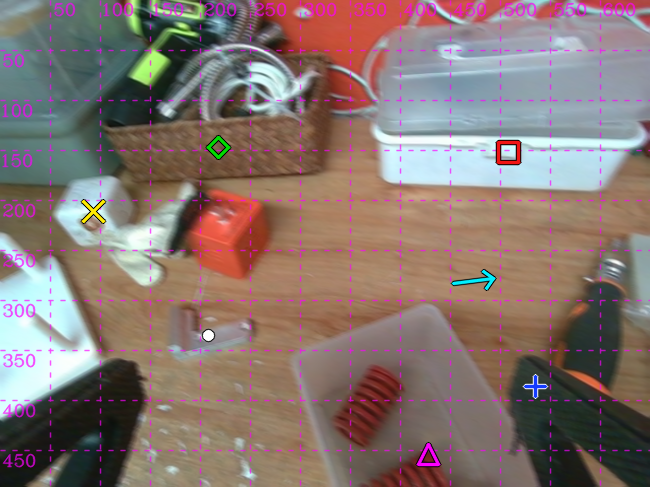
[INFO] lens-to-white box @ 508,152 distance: 40 cm.
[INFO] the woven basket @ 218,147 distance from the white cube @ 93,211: 15 cm.
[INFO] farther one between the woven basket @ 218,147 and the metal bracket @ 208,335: The woven basket.
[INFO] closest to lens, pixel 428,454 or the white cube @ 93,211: Pixel 428,454.
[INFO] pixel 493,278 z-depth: 37 cm.
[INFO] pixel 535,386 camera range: 8 cm.
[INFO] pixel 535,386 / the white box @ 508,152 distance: 37 cm.
